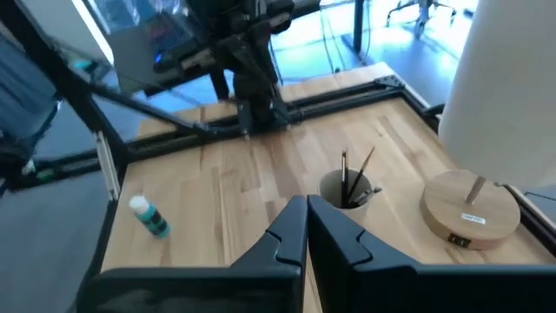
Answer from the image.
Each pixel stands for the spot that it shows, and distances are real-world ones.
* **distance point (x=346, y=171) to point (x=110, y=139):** 534mm
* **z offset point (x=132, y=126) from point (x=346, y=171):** 319mm
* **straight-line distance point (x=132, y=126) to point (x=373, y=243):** 830mm
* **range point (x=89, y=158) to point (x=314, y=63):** 2237mm
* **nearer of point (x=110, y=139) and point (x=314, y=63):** point (x=110, y=139)
